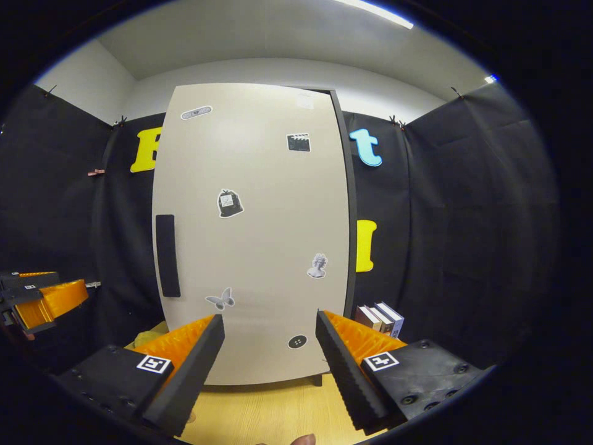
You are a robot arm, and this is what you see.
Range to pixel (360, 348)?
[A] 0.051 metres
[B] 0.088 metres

[B] 0.088 metres

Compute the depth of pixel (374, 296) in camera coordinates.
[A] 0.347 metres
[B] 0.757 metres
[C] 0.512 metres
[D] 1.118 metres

[D] 1.118 metres

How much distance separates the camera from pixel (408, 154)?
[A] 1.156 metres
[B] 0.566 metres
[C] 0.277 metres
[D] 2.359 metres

[A] 1.156 metres

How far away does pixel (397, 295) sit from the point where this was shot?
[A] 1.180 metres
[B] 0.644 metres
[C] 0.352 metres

[A] 1.180 metres

